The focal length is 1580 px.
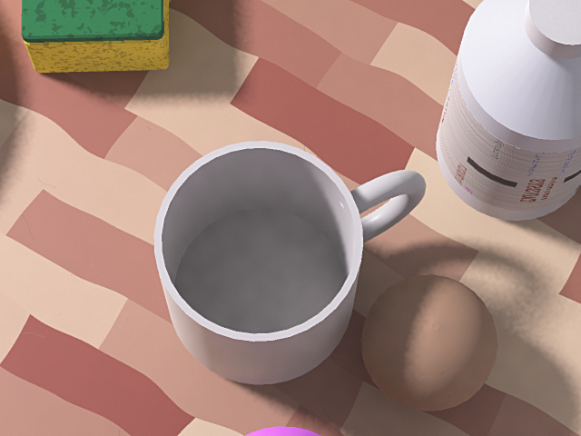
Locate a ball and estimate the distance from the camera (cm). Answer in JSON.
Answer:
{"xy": [428, 342], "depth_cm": 63.3}

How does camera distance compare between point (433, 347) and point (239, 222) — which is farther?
point (239, 222)

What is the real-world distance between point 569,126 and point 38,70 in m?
0.25

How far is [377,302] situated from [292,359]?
0.139 feet

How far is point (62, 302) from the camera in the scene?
0.69m

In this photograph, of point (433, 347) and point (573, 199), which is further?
point (573, 199)

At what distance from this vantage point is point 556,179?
657 mm

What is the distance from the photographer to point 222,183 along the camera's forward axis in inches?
26.04

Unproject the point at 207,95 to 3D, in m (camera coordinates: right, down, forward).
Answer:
(-0.038, -0.056, 0.725)

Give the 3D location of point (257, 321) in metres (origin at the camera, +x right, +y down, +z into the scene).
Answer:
(-0.014, 0.045, 0.689)

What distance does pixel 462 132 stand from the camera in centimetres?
65.2

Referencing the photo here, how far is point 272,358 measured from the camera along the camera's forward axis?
2.087ft

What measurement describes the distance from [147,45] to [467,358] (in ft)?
0.65

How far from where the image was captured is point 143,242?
703 millimetres

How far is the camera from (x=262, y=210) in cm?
70.4

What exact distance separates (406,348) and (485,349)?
0.03 meters

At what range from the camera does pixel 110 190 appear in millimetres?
711
